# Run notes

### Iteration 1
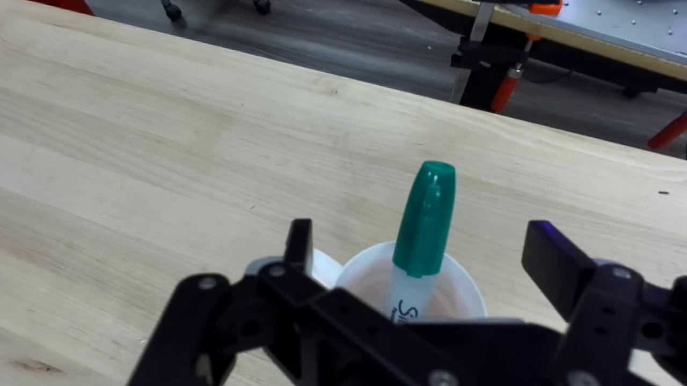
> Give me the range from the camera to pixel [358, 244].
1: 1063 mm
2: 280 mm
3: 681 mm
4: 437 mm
2: 280 mm
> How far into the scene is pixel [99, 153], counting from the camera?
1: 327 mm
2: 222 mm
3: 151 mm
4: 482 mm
1: 327 mm
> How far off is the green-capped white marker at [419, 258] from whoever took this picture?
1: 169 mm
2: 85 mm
1: 169 mm

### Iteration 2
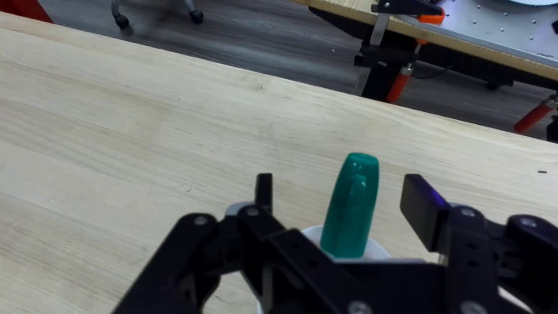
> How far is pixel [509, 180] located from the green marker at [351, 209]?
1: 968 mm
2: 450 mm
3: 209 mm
3: 209 mm
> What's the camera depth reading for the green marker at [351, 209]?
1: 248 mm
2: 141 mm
2: 141 mm
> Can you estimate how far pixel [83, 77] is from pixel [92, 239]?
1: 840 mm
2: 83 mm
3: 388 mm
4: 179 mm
4: 179 mm

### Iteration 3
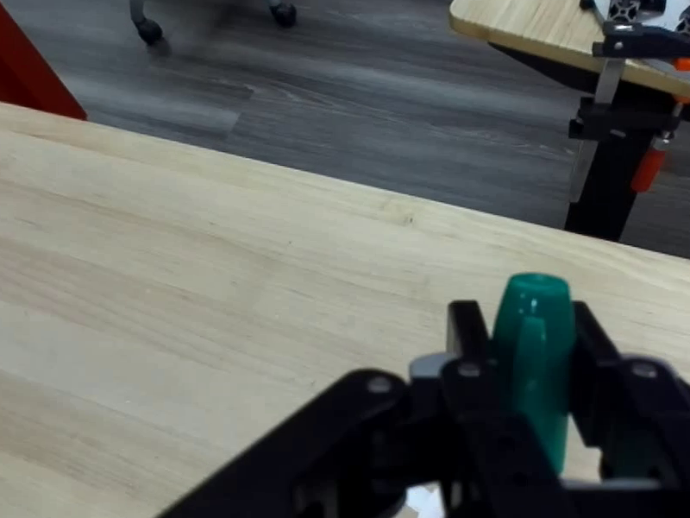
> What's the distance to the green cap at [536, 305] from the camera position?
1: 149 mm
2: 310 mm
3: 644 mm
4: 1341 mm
1: 149 mm
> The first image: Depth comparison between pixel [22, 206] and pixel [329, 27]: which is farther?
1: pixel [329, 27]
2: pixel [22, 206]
1: pixel [329, 27]
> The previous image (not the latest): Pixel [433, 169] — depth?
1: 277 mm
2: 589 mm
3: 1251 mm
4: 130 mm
1: 277 mm
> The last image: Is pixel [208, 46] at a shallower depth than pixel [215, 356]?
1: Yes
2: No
2: No
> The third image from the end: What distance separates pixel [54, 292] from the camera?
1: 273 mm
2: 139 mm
1: 273 mm
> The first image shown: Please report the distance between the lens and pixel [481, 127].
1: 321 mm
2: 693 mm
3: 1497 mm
1: 321 mm
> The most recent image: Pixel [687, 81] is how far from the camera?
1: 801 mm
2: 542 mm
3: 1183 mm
2: 542 mm
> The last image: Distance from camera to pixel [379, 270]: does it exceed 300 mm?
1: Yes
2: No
1: Yes
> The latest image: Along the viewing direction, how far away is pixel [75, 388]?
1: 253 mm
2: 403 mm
2: 403 mm
